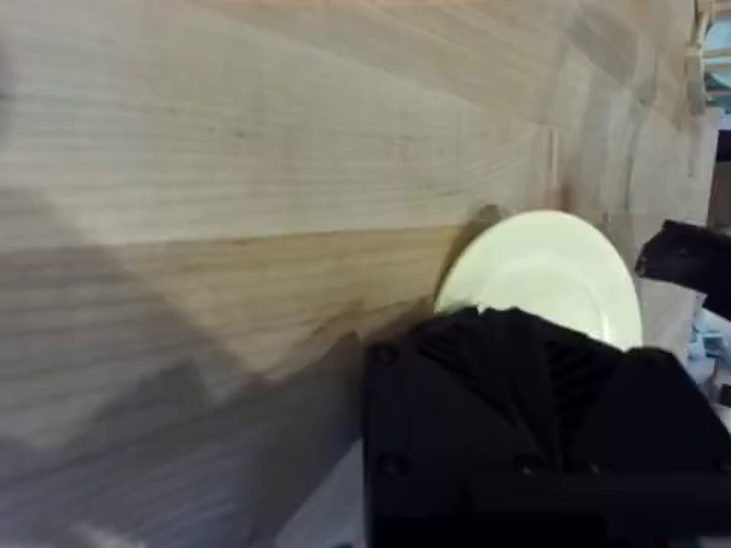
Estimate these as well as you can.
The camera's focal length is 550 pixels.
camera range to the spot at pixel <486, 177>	226 millimeters
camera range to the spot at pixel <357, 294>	161 millimeters
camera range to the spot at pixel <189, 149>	109 millimeters
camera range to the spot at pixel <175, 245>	109 millimeters
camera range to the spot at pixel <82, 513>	99 millimeters
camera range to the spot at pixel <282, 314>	137 millimeters
